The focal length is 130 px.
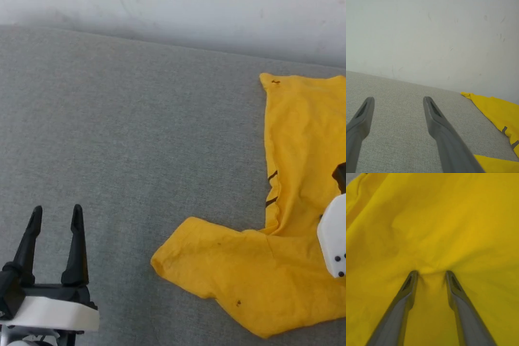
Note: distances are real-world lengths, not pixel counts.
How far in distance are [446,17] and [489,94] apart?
39.7 centimetres

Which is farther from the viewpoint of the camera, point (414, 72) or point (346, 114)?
point (414, 72)

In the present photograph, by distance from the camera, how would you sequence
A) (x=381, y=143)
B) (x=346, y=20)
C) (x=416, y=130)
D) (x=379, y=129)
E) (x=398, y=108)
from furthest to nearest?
(x=346, y=20)
(x=398, y=108)
(x=416, y=130)
(x=379, y=129)
(x=381, y=143)

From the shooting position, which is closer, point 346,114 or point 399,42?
point 346,114

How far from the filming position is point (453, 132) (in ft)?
0.24

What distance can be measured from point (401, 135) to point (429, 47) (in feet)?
1.32

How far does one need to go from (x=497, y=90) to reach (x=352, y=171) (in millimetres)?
677

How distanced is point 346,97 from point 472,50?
49.2cm

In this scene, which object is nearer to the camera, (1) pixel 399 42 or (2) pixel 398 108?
(2) pixel 398 108

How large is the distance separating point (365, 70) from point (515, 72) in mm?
675

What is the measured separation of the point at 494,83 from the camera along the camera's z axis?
24.77 inches

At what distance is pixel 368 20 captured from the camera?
1.541ft

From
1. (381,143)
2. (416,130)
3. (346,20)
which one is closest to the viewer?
(381,143)

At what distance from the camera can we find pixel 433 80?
615 millimetres

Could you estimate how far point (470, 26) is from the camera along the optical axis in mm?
506

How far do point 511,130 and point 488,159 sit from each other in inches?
4.29

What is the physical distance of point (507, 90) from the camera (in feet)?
2.12

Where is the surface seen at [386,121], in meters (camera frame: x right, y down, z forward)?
(-0.093, 0.073, 0.249)

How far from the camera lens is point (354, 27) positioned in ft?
1.57

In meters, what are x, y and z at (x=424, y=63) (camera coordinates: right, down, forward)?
(-0.035, -0.101, 0.572)

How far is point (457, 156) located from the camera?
0.204 feet

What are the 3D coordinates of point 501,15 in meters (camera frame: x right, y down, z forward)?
(0.241, -0.253, 0.494)

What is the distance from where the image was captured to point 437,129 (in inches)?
3.14
